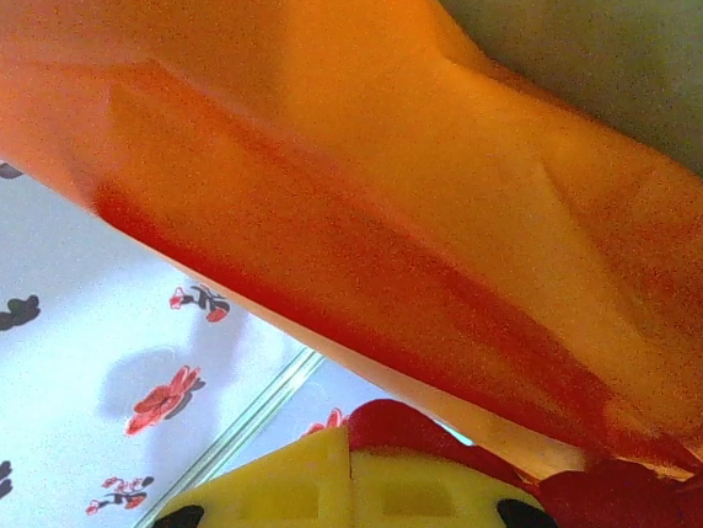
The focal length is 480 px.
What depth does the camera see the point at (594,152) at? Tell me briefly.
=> About 71 mm.
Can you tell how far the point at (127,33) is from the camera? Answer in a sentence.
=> It's about 73 mm away.
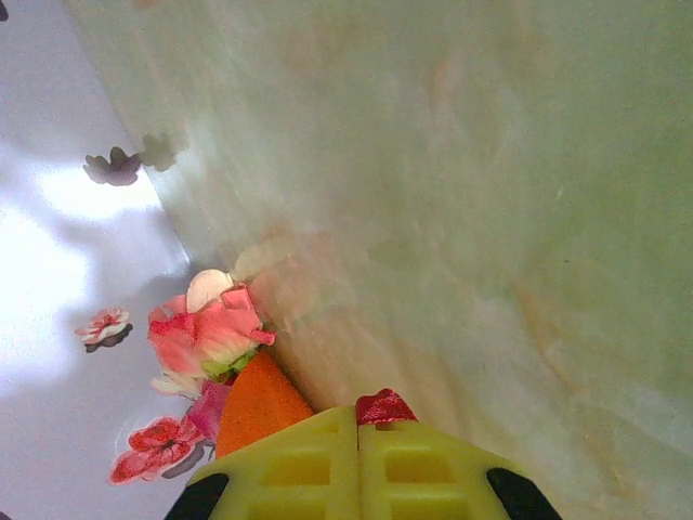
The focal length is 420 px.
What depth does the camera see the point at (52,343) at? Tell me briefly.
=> About 359 mm.
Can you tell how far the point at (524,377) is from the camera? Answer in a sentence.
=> It's about 90 mm away.
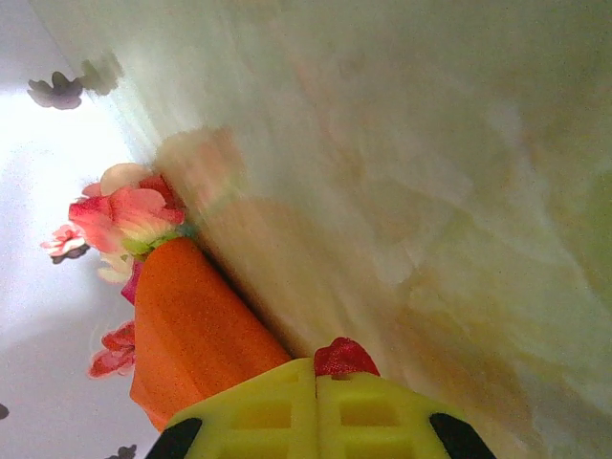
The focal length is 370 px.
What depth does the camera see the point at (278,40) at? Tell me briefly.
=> About 64 mm.
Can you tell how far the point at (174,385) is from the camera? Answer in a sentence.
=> It's about 204 mm away.
